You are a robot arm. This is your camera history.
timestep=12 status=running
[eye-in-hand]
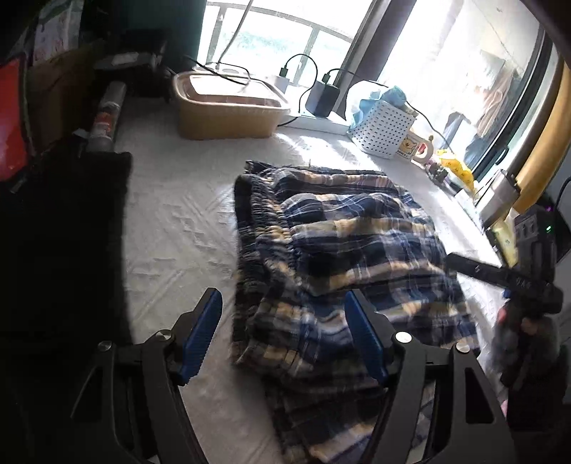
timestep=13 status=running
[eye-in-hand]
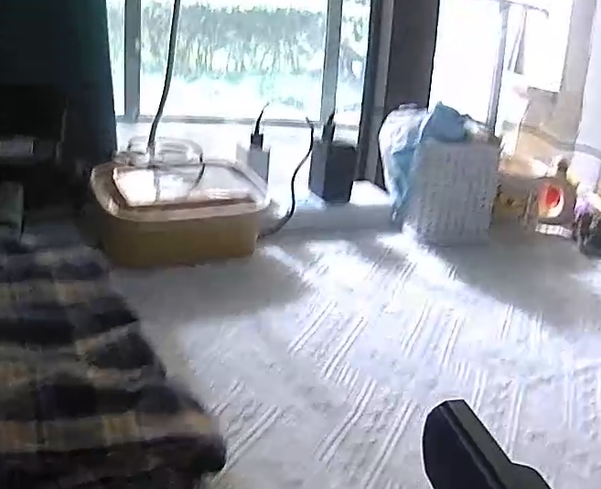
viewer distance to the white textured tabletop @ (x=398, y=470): 30.7 cm
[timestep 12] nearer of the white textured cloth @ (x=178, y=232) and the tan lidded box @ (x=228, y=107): The white textured cloth
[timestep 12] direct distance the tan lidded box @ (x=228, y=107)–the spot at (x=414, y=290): 26.9 cm
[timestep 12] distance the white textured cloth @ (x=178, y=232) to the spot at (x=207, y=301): 8.6 cm
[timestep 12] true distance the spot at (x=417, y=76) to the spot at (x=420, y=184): 204.8 cm
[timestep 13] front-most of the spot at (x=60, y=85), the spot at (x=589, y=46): The spot at (x=60, y=85)
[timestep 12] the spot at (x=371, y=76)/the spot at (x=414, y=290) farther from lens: The spot at (x=371, y=76)
